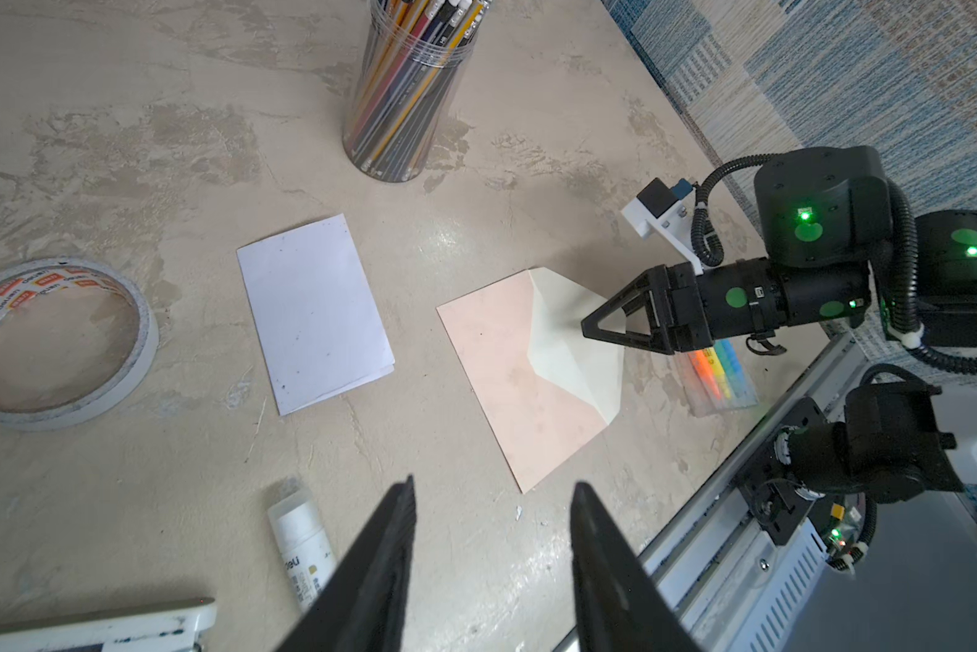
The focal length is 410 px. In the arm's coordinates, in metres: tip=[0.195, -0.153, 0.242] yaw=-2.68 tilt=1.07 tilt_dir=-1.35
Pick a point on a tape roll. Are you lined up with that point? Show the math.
Tape roll: pixel (30, 279)
Spot straight below the gripper: (347, 533)
Error right in the image ≈ -0.206 m
Error up in the image ≈ 0.119 m
Image right, in the arm's axes = (cos(yaw), sin(yaw)) = (cos(-2.68), sin(-2.68)) = (-0.895, -0.445)
Image up, in the arm's axes = (-sin(yaw), cos(yaw)) = (0.445, -0.895)
Move = error right × image right + error up × image up = -0.206 × (-0.895, -0.445) + 0.119 × (0.445, -0.895) = (0.237, -0.015) m
New position = tip + move = (0.195, -0.153) + (0.237, -0.015) = (0.432, -0.168) m
Distance to move = √(0.237² + (-0.015)²) = 0.237 m
Lined up (within 0.02 m)? 0.237 ≥ 0.02, so no
